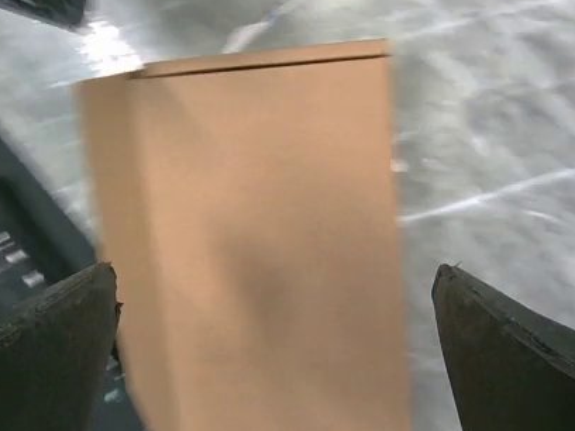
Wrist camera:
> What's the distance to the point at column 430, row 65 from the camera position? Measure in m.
I'd say 0.241 m.
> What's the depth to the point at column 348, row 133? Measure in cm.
It's 19.7 cm away.
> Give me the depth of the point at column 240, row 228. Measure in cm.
20.4 cm from the camera.
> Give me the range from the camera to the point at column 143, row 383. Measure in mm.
Maybe 244 mm.
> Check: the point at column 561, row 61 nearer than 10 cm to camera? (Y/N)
N.
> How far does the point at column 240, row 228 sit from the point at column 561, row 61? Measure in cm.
About 15.9 cm.
